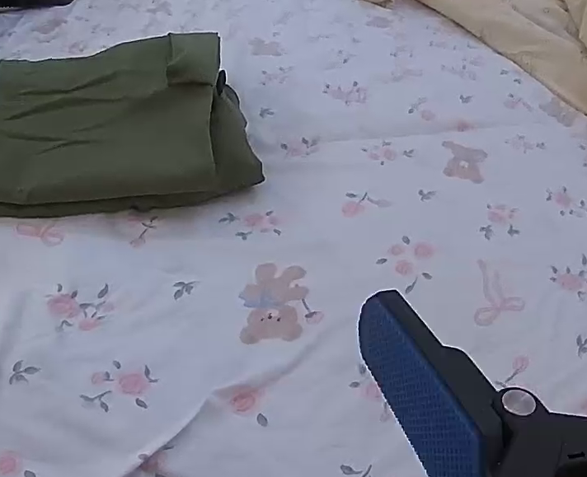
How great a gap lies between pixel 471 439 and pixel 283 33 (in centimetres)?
72.8

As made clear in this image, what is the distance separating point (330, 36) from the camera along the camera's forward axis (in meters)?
0.722

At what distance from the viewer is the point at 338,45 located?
0.685 m

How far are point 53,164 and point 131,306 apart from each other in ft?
0.526

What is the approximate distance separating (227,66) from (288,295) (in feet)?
1.206

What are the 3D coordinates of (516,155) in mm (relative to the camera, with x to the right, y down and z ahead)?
(253, -79, 523)

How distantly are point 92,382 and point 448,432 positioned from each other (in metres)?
0.279

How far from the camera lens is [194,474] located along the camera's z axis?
27.5 cm

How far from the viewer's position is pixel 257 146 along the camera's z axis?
0.514 meters

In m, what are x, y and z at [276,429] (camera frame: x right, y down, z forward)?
(-0.005, 0.120, 0.305)

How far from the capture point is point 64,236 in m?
0.400

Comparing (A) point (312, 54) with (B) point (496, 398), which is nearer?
(B) point (496, 398)

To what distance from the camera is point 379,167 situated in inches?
19.52

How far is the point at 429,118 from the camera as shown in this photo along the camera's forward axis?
1.846 feet

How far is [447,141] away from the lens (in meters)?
0.536

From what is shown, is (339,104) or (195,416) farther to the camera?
(339,104)

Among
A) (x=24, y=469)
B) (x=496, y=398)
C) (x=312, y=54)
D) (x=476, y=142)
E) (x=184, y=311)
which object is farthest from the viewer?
(x=312, y=54)

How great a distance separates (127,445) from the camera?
28.0 cm

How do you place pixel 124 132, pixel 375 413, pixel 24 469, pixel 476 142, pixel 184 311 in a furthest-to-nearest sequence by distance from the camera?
pixel 476 142 > pixel 124 132 > pixel 184 311 > pixel 375 413 > pixel 24 469

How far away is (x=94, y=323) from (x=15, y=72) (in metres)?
0.328

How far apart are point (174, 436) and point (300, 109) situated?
0.385 m

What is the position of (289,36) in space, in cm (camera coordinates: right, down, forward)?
(0.3, -29.6, 71.6)

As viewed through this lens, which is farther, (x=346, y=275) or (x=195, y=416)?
(x=346, y=275)
